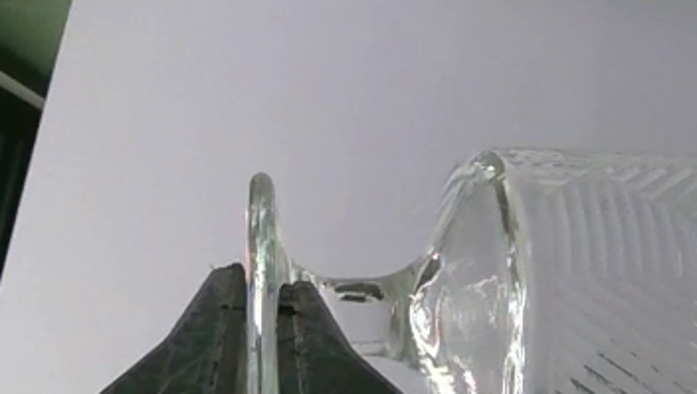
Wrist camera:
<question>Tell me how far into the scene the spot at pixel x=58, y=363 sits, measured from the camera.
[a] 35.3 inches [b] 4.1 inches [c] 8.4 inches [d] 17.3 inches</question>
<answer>[a]</answer>
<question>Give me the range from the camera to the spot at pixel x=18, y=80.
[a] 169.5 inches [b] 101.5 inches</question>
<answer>[b]</answer>
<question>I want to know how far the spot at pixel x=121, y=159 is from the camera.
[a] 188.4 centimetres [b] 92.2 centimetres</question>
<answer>[b]</answer>
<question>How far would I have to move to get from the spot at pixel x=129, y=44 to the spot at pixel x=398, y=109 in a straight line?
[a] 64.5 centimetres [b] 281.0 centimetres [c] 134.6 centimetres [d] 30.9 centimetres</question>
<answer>[d]</answer>
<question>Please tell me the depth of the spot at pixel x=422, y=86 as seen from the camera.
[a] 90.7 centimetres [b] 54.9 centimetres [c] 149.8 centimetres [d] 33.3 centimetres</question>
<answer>[a]</answer>
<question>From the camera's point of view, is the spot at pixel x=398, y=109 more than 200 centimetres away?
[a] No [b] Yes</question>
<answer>[a]</answer>
